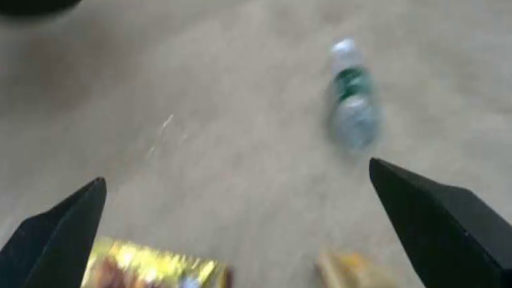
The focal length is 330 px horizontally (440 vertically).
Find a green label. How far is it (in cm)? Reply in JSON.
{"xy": [350, 82], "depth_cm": 43.5}
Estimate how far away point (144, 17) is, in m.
0.607
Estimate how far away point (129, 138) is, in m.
0.439
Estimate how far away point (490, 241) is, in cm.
7.8
